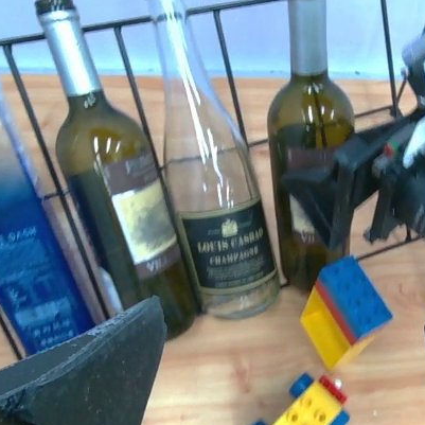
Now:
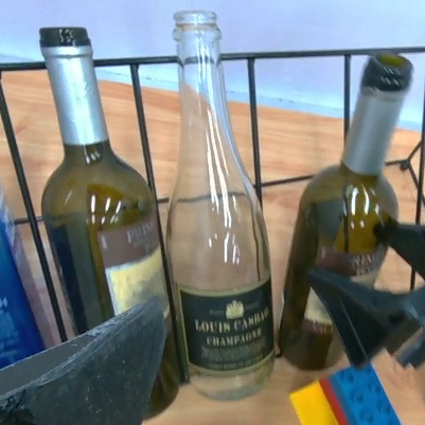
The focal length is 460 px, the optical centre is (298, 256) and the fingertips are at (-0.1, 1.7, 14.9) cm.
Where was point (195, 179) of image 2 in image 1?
[178, 111]
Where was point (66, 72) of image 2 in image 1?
[58, 34]
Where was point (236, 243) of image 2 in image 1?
[223, 166]
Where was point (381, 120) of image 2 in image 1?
[311, 20]
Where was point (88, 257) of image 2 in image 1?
[98, 192]
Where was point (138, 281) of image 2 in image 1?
[142, 208]
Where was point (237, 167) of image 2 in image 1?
[213, 101]
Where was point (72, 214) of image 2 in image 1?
[80, 156]
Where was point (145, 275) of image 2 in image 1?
[148, 202]
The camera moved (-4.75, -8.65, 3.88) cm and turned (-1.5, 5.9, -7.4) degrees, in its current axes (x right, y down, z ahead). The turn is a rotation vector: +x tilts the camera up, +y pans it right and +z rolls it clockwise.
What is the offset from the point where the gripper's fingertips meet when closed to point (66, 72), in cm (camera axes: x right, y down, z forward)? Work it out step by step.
Same point in image 1: (58, 34)
Lens distortion: small
With the camera's turn undone = (58, 34) rotated by (1.5, -5.9, 7.4) degrees = (25, -29)
Shift in y = -29 − 72 = -101 px
Pixels from centre = -29 − 256 = -285 px
Depth = (focal length × move down − pixels from centre × move ahead) ÷ shift = (460 × (-8.65) − (-285) × 3.88) ÷ (-101) = (-3979 − (-1105.8)) ÷ (-101) = -2873.2 ÷ (-101) = 28.4 cm
Right of the camera ≈ -14.5 cm
Down from the camera ≈ -11.5 cm
Offset = (right, down, depth) − fingertips = (-14.5, -11.5, 28.4) − (-0.1, 1.7, 14.9) = (-14.4, -13.2, 13.5) cm
If I closed now, would that point be between the fingertips? no
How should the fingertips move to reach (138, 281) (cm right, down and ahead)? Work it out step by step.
Same point in image 1: (142, 208)
Lens distortion: small
With the camera's turn undone = (142, 208) rotated by (1.5, -5.9, 7.4) degrees = (95, 170)
Shift in y = 170 − 281 = -111 px
Pixels from centre = 170 − 256 = -86 px
Depth = (focal length × move down − pixels from centre × move ahead) ÷ shift = (460 × (-8.65) − (-86) × 3.88) ÷ (-111) = (-3979 − (-333.68)) ÷ (-111) = -3645.32 ÷ (-111) = 32.8 cm
Right of the camera = (x − centre x) × depth ÷ focal length = (138 − 298) × 32.8 ÷ 460 = -11.4 cm
Down from the camera = (y − centre y) × depth ÷ focal length = (281 − 256) × 32.8 ÷ 460 = 1.8 cm
Offset = (right, down, depth) − fingertips = (-11.4, 1.8, 32.8) − (-0.1, 1.7, 14.9) = (-11.3, 0.1, 17.9) cm
If I closed now, would that point be between the fingertips? no
